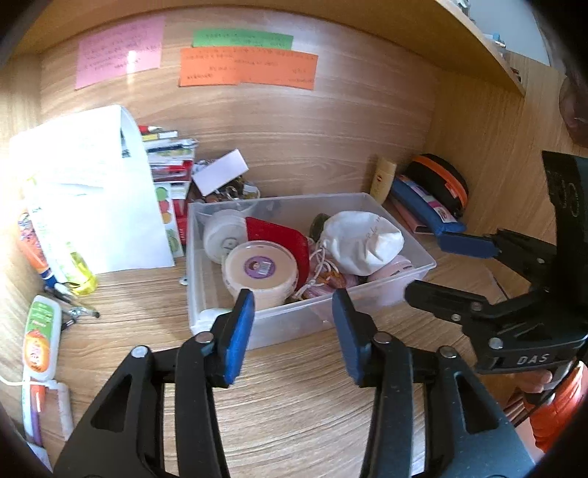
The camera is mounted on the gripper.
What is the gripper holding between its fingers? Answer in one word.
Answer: Nothing
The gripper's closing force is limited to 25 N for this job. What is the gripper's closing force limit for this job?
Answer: The closing force limit is 25 N.
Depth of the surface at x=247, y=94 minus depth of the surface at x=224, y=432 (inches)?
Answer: 7.1 inches
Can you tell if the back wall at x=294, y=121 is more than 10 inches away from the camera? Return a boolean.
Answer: true
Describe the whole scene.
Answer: A wooden nook with a light wood-grain surface has a clear plastic bin of assorted items in the middle, including rolls of tape and a white cloth-like bundle. Papers, pens and bottles are on the left, and colored paper notes are stuck on the wall behind. Black gripper parts with blue tips reach in from the bottom and the right, and part of a person's hand and red sleeve shows at the right edge.
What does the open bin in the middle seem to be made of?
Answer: It seems to be made of clear plastic.
